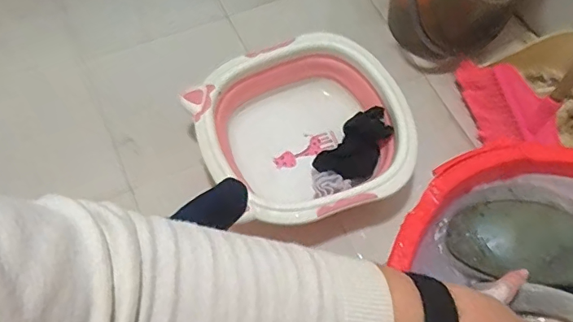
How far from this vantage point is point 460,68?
3.103 ft

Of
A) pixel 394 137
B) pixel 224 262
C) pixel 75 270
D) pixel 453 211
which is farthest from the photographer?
pixel 394 137

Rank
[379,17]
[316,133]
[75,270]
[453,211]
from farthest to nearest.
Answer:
[379,17], [316,133], [453,211], [75,270]

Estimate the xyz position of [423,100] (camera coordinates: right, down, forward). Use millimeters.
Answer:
(271, -119, 960)

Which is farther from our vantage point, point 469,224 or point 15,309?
point 469,224

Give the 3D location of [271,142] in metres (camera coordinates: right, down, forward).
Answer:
(-0.027, -0.034, 0.913)

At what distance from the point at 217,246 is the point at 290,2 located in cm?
87.6

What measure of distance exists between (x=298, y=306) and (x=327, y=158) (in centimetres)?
58.3

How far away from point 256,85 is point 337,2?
0.959 feet

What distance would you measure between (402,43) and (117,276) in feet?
2.79

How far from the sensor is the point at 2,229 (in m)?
0.21

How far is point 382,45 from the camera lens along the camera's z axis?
1.03m

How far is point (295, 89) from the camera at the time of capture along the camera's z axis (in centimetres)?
90.1

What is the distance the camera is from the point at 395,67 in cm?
100.9

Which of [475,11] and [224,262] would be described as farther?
[475,11]

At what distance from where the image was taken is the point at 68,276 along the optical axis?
0.695ft

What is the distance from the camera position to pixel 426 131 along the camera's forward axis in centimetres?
96.0

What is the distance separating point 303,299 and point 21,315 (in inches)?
5.22

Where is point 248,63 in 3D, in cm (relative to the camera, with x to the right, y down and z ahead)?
(-6.5, -16.9, 86.3)

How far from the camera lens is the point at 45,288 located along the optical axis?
20.1cm

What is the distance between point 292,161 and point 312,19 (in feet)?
1.09

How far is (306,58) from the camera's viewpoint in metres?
0.87

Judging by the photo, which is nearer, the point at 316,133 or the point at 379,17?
the point at 316,133
